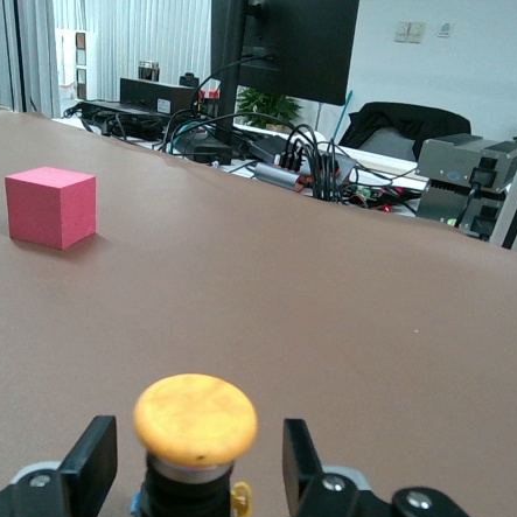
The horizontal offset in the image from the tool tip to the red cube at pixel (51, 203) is 14.7 centimeters to the left.
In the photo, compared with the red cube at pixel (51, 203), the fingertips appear lower.
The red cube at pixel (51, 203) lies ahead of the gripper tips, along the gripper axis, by 24.8 centimeters.
